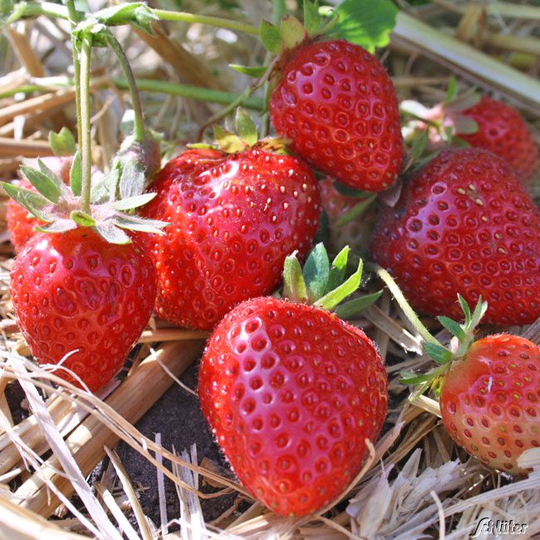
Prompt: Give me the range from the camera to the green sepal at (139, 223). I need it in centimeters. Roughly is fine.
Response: 20 cm

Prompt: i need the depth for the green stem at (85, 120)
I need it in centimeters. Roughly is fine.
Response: 20 cm

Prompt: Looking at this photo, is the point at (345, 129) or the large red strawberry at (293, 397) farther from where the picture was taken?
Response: the point at (345, 129)

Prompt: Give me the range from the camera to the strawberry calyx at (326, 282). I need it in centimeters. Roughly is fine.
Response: 20 cm

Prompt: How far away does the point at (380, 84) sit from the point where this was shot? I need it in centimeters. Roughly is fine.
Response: 21 cm

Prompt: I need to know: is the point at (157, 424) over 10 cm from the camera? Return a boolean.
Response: true

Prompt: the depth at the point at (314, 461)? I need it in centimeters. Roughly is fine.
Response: 18 cm

